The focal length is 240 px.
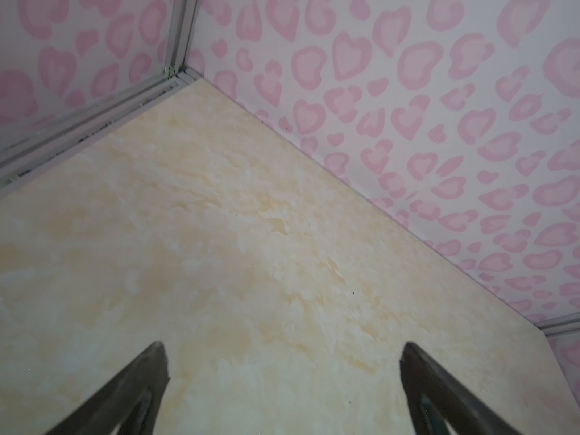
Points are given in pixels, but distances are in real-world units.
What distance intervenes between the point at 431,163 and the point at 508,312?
18.17 inches

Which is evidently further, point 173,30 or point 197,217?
point 173,30

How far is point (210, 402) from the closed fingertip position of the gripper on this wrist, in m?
0.193

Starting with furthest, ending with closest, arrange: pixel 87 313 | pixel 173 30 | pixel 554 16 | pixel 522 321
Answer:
pixel 522 321, pixel 173 30, pixel 554 16, pixel 87 313

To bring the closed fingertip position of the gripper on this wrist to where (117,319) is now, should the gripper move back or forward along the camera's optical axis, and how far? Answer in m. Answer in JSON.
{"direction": "forward", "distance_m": 0.131}

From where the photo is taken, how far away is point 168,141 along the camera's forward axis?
0.367 metres

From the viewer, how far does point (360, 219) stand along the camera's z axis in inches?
21.12

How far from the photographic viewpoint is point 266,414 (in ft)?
0.822

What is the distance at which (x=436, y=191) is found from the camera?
0.583 metres

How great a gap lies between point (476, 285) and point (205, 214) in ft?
2.324

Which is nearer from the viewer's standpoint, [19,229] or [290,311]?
[19,229]

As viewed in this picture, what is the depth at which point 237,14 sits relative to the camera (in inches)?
17.82

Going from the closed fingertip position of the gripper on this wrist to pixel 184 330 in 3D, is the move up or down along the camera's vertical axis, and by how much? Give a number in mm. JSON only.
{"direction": "down", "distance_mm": 59}

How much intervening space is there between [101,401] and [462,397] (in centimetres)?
9.9

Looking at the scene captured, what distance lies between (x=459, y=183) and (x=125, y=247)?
0.641m

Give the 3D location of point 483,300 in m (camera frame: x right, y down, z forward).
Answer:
(0.487, 0.196, 0.635)

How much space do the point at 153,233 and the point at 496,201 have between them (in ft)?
2.258

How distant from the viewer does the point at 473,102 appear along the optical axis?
1.513 ft

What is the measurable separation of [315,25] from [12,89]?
0.443 meters

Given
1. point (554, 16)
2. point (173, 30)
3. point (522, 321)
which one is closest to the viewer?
point (554, 16)

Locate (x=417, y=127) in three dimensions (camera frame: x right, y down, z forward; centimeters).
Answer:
(25.9, -17.1, 50.7)

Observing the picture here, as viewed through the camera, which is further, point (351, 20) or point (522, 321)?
point (522, 321)

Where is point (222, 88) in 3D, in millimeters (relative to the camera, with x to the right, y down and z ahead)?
(-152, -272, 542)

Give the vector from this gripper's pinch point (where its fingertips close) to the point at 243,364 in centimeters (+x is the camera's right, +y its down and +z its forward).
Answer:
(-4.6, 9.9, 16.9)

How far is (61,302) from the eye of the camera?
0.209 meters

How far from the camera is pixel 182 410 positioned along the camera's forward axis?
217 mm

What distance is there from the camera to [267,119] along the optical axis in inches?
22.19
